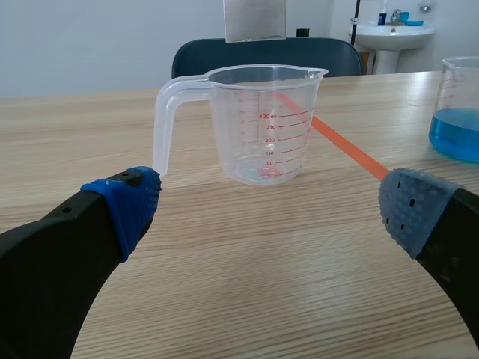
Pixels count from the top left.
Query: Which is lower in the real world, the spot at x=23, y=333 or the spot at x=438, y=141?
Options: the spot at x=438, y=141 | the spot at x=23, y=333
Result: the spot at x=438, y=141
